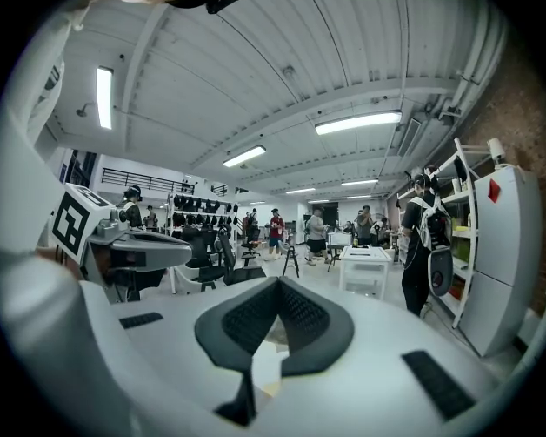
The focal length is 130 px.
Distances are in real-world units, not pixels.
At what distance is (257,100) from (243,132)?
0.732m

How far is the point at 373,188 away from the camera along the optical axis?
3999mm

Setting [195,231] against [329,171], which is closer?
[195,231]

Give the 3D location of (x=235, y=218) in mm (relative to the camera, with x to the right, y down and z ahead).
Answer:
(-1236, 17, 4219)

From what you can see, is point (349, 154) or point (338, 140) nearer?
point (338, 140)

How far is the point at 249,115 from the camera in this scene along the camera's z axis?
1.778 m

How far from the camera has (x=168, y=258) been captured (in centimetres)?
13.4

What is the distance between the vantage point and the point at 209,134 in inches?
86.17

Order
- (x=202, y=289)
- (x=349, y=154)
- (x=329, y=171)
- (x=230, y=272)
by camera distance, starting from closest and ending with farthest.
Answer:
(x=202, y=289) → (x=230, y=272) → (x=349, y=154) → (x=329, y=171)

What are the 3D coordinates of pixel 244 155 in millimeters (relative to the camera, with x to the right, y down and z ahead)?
(-568, -1246, 2425)

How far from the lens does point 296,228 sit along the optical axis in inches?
187.54

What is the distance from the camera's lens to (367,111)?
139.7cm

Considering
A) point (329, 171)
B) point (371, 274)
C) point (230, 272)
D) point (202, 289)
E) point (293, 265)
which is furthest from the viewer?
point (329, 171)

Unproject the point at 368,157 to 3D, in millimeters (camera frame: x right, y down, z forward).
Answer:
(2253, -1433, 2510)

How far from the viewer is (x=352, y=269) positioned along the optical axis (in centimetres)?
146.1

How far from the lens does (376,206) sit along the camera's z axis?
4193 millimetres

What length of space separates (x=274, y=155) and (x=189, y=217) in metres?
2.646

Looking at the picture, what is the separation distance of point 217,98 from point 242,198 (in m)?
4.282

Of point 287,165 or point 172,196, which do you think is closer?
point 172,196

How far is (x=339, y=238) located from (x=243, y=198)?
408.8 cm

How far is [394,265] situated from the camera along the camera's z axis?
100.68 inches

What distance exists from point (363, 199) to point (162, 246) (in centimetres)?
568.2

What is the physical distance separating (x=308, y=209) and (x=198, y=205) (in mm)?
3857
